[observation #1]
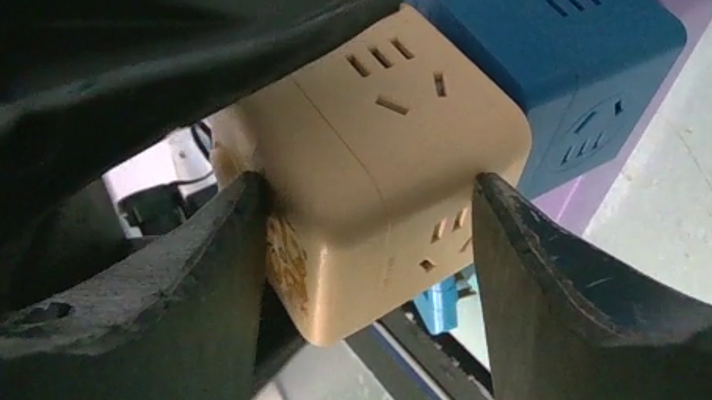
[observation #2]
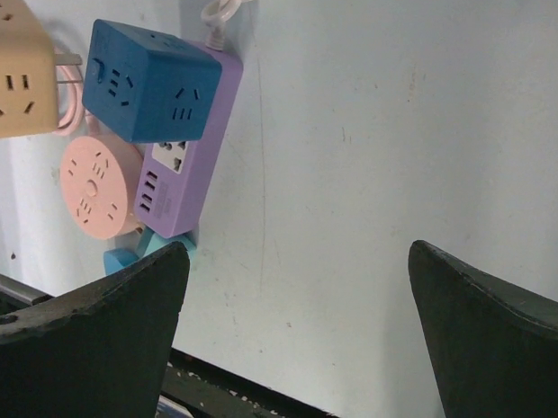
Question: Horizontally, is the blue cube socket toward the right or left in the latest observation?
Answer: Left.

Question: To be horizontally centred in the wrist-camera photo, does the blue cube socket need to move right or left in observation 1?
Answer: Left.

